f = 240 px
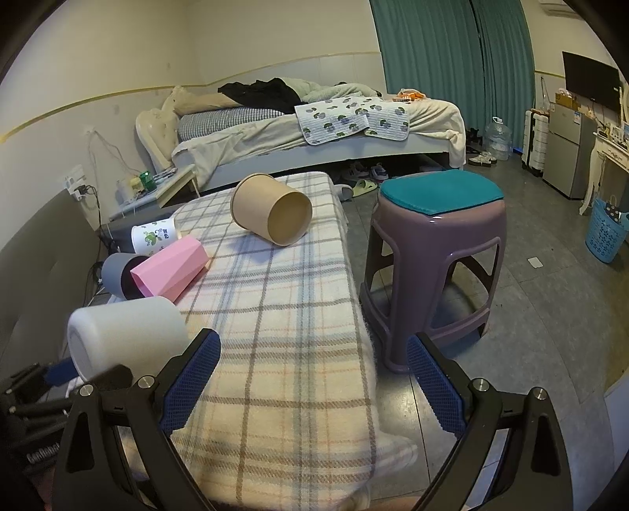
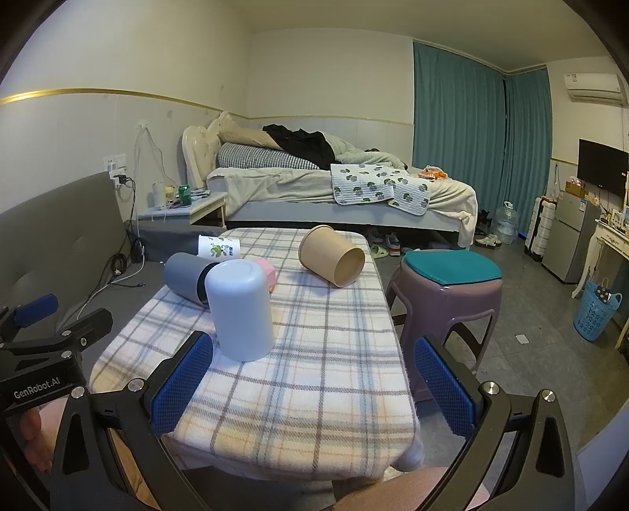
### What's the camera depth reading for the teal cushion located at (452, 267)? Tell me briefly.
Close to 1.9 ft.

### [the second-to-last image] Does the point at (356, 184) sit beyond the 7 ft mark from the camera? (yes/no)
No.

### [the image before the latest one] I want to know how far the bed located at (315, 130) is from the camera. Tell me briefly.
4.2 ft from the camera.

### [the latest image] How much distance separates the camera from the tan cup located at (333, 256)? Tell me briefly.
1.2 ft from the camera.

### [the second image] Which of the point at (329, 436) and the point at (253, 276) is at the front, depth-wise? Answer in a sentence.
The point at (329, 436) is closer.

